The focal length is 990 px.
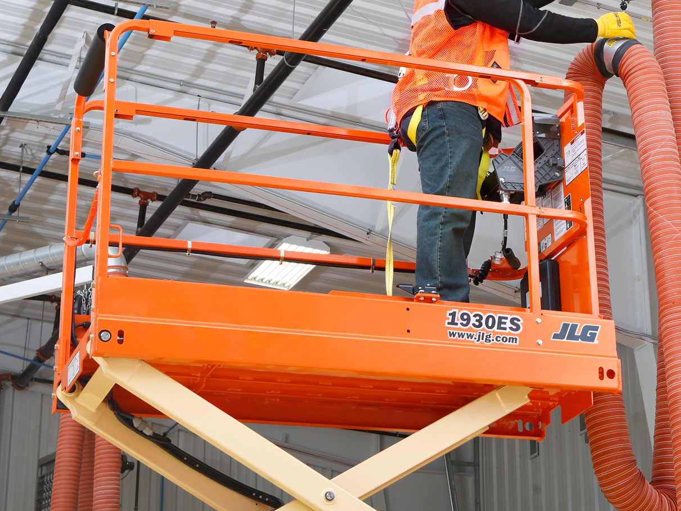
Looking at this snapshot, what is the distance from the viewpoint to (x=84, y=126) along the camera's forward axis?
12.8m

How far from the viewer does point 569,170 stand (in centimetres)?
622

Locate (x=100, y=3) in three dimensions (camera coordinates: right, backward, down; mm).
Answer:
(-2890, -11941, -3041)

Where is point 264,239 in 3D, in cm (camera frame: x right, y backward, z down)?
(-129, -1688, -28)

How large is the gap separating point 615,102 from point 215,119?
7.58 meters

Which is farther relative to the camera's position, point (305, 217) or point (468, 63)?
point (305, 217)

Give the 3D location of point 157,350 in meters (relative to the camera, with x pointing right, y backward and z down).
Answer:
(-0.88, -4.82, 0.46)

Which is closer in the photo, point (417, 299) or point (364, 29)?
point (417, 299)

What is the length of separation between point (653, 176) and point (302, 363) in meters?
2.72

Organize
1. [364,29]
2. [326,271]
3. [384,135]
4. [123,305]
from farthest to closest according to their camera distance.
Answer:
1. [326,271]
2. [364,29]
3. [384,135]
4. [123,305]

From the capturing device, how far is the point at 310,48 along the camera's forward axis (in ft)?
17.8

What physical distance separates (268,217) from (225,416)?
37.3ft

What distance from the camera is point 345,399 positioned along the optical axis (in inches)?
237

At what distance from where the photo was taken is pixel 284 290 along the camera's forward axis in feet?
16.0

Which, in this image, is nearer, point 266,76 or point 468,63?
point 468,63

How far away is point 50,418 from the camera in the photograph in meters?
20.3

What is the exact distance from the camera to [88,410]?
5692 millimetres

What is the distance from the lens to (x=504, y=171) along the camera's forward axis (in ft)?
20.6

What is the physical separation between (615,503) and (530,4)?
3296 millimetres

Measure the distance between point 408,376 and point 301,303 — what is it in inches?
26.2

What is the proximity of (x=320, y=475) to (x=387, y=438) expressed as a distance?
1841 cm

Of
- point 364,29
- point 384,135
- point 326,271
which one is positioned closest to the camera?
point 384,135

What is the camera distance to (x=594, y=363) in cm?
528
